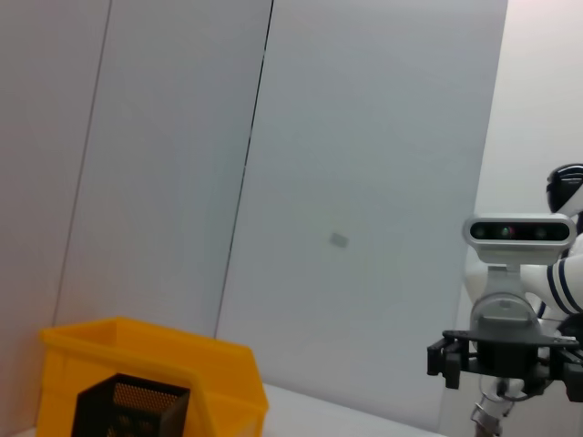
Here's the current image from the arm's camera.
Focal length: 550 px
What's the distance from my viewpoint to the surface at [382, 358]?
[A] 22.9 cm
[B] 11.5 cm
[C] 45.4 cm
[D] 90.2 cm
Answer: D
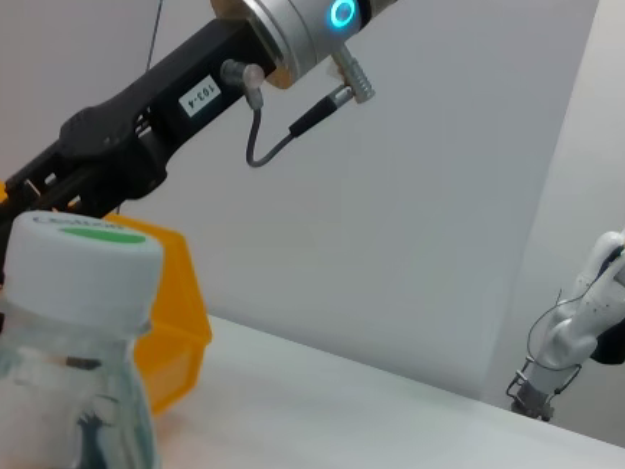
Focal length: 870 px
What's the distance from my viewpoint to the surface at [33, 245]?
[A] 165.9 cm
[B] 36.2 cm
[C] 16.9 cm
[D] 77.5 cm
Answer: C
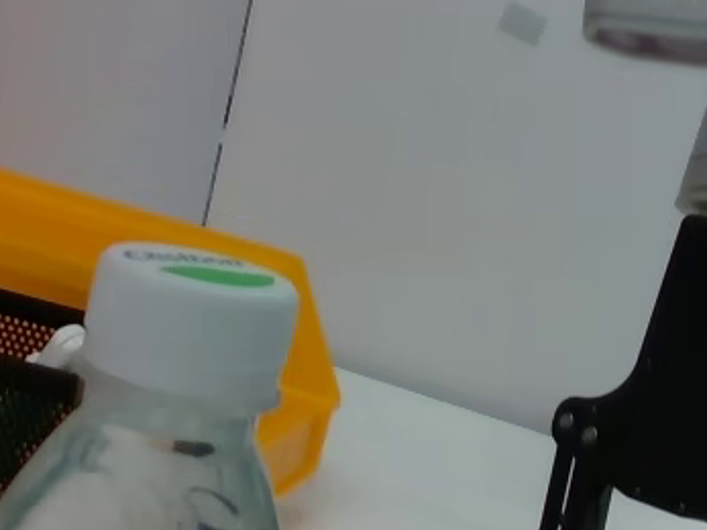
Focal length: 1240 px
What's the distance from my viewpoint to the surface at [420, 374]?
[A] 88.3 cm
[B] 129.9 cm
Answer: A
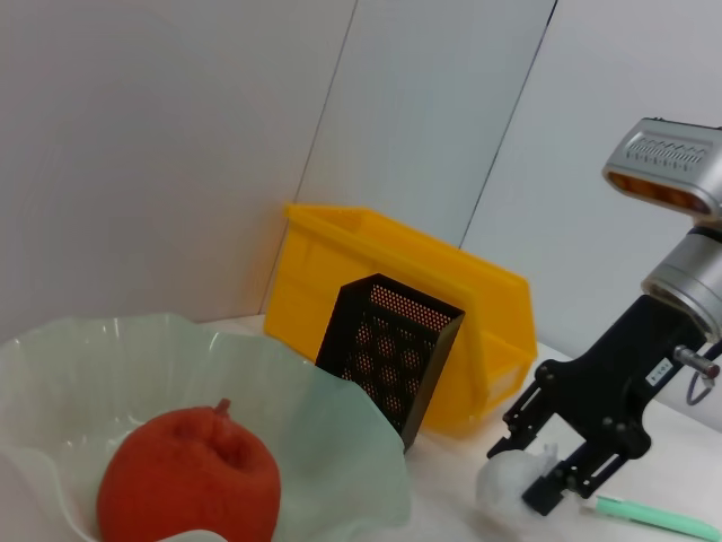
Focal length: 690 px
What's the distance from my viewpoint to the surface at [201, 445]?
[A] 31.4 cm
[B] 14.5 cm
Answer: A
